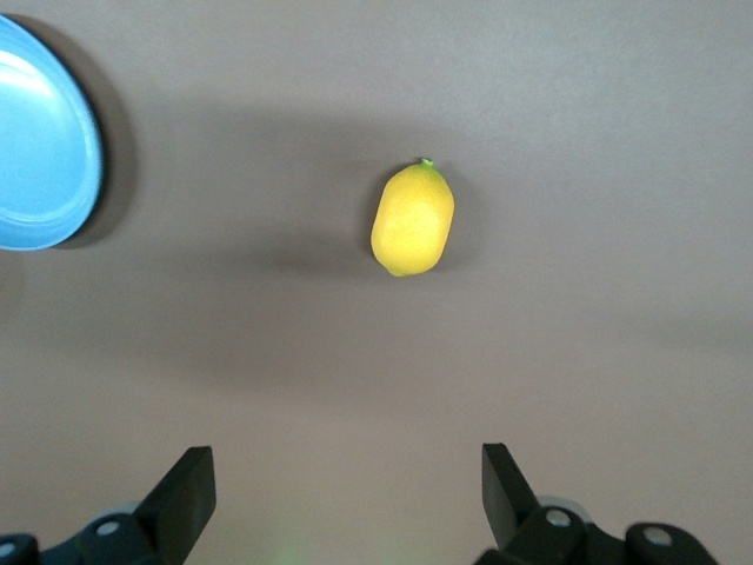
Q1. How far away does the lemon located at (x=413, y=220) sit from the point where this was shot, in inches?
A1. Roughly 13.0 inches

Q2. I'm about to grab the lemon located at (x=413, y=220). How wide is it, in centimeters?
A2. Roughly 5.5 centimeters

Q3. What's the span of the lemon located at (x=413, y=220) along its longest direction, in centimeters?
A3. Roughly 9.2 centimeters

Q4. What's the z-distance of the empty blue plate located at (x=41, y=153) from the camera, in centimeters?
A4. Roughly 39.8 centimeters

